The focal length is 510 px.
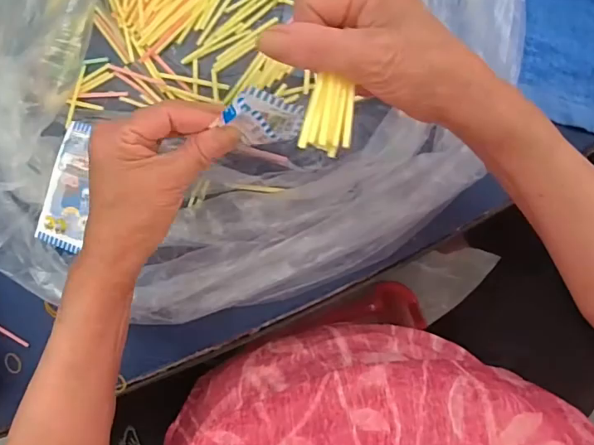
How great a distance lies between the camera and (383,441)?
28.3cm

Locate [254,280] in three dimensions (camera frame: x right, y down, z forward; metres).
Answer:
(-0.030, 0.042, 0.367)

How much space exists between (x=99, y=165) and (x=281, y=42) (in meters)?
0.138

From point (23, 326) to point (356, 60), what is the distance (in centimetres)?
36.9

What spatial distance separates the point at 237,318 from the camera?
1.318ft

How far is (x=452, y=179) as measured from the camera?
1.207 ft

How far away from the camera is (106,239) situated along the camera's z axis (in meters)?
0.295

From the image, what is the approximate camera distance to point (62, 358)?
0.296 m

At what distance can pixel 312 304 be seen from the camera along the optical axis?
39.9 centimetres

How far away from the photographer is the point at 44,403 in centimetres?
29.4

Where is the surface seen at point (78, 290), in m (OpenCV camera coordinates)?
(-0.136, 0.044, 0.299)

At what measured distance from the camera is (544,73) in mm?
382

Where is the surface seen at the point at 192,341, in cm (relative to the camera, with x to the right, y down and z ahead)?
(-8.4, 9.9, 40.7)

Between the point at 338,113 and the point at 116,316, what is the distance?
190 millimetres

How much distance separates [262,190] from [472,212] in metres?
0.166

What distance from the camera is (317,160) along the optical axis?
1.312ft
